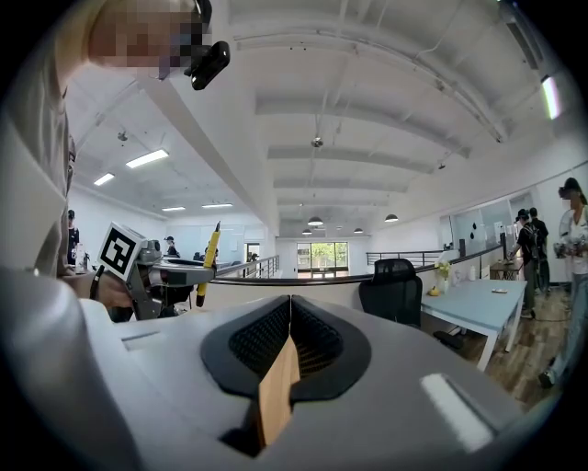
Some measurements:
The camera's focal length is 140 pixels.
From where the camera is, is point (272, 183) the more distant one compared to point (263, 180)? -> yep
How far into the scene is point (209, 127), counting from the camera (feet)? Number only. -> 3.1
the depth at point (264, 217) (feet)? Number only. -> 12.7
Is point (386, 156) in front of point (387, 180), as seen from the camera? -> yep
